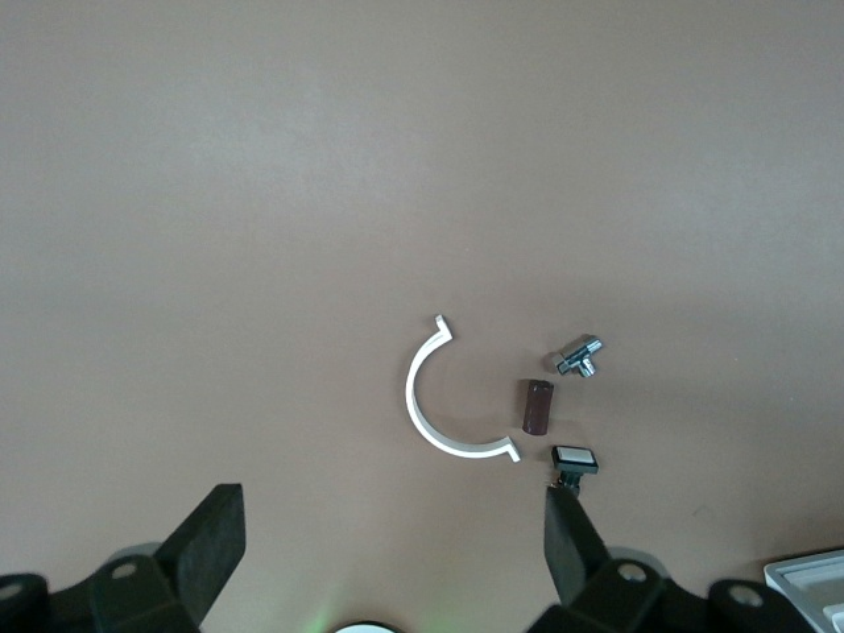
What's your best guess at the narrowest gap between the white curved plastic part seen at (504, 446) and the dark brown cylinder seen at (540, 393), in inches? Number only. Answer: 0.8
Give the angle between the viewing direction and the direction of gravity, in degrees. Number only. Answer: 12
